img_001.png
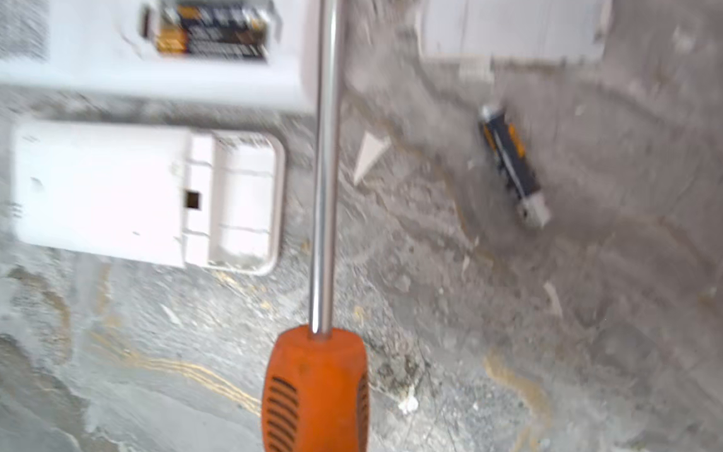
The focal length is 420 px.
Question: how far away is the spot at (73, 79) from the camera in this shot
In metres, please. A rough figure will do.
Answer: 0.17

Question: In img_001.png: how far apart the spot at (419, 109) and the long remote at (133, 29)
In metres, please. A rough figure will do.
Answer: 0.12

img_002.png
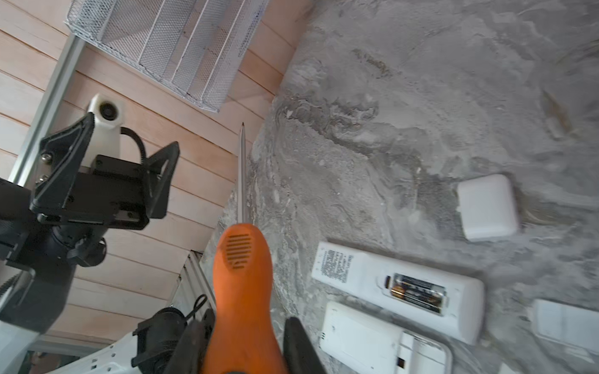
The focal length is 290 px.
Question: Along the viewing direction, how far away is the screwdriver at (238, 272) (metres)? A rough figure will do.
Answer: 0.09

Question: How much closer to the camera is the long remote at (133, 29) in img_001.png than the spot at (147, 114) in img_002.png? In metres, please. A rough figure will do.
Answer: 0.45

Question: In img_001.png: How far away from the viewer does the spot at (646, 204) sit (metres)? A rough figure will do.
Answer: 0.16

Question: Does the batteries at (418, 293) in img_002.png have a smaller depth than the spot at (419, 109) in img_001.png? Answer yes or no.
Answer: No.

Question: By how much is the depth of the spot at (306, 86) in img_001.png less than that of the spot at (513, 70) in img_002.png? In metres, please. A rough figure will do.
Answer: 0.17

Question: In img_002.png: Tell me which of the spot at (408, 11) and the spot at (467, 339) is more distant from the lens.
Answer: spot at (408, 11)

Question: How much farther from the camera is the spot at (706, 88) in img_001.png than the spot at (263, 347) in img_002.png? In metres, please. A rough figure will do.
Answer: 0.08

